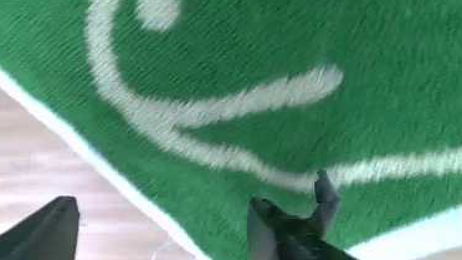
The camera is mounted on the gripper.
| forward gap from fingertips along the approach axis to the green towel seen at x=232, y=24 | 22 mm. |
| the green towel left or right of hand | Right. |
